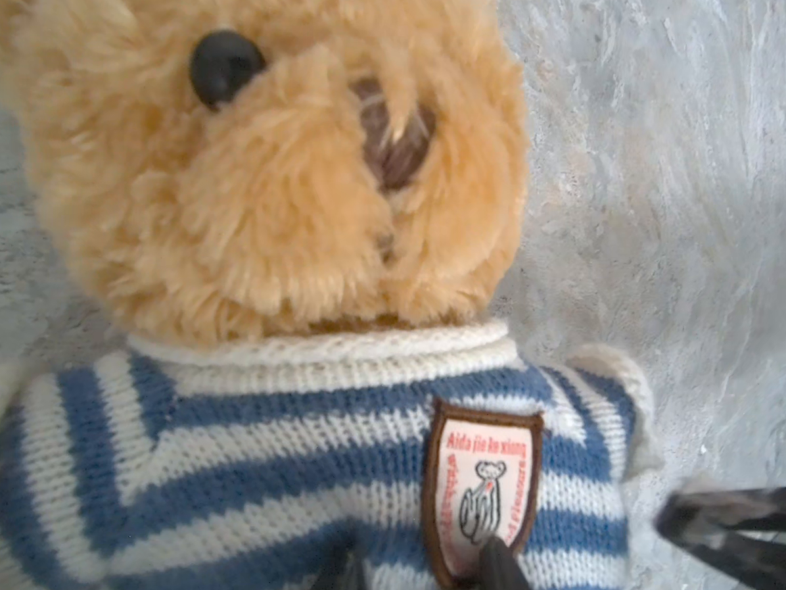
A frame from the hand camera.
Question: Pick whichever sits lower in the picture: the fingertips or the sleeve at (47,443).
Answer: In the picture, the fingertips appear lower than the sleeve at (47,443).

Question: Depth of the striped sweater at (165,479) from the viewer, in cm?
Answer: Around 9.1 cm.

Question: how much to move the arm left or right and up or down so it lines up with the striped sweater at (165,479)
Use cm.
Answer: 5.1 cm to the left and 1.7 cm up should do it.

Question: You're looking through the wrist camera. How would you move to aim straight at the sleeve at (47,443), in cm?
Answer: Correction is 7.6 cm to the left and 2.3 cm up.

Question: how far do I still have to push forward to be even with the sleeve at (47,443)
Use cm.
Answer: I'd say 1.0 cm.

